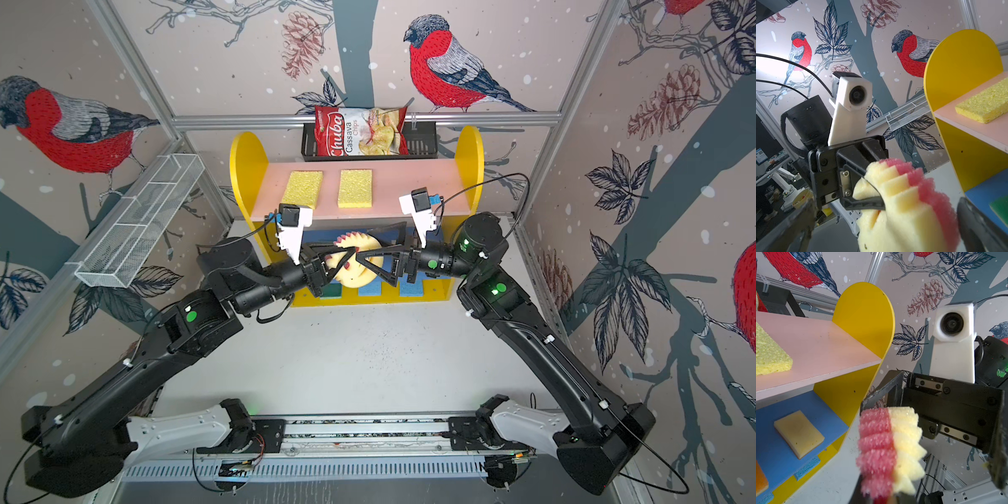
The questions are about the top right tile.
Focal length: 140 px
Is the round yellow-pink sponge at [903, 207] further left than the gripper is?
no
